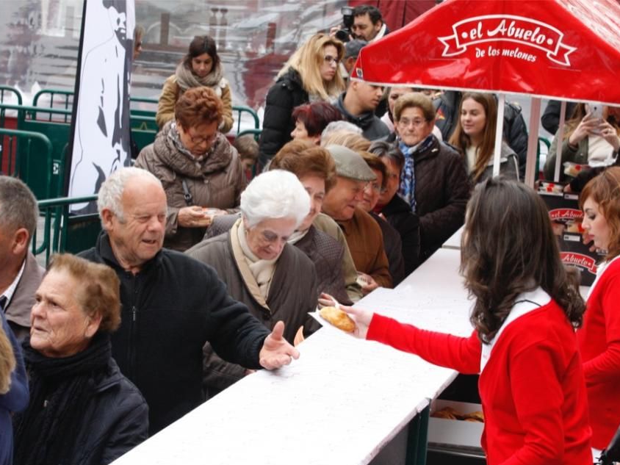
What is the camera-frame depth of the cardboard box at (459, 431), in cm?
529.3
